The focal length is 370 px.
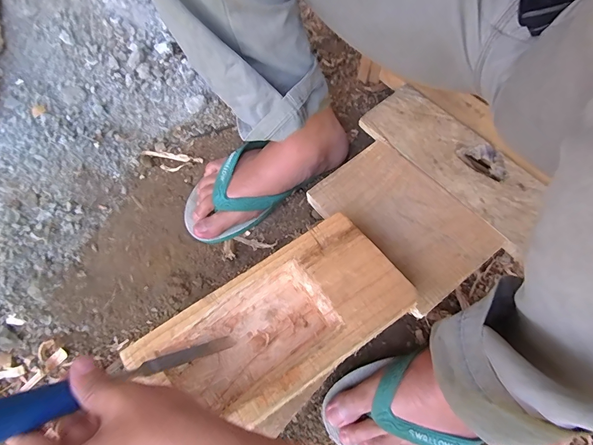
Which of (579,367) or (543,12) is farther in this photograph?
(543,12)

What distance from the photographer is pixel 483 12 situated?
0.322 metres

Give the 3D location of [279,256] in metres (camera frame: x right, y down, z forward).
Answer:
(-0.017, 0.034, 0.373)

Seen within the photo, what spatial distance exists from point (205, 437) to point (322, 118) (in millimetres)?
371

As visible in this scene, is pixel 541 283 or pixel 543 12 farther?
pixel 543 12

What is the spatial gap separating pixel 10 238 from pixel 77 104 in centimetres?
22.0

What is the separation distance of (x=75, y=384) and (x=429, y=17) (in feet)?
1.343

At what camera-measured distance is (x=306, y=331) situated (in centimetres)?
37.2

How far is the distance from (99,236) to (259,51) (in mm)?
310

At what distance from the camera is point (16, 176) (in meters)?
0.482

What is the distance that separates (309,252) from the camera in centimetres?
37.3

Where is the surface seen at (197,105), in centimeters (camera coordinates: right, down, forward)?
(-15.3, -18.1, 57.0)

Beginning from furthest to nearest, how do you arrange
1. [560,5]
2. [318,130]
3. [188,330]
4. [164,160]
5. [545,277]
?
[164,160] → [318,130] → [188,330] → [560,5] → [545,277]

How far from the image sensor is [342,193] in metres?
0.441

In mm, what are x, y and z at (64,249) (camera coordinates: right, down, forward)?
(-293, 34, 463)

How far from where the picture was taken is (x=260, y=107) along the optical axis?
38.5 centimetres

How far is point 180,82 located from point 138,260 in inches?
11.37

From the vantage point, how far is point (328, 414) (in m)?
0.381

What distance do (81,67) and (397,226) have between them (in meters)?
0.520

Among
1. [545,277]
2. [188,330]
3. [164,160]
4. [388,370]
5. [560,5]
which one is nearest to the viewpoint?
[545,277]

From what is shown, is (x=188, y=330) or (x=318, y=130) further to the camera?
(x=318, y=130)

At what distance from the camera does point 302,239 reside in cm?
38.0

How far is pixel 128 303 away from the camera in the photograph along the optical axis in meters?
0.451
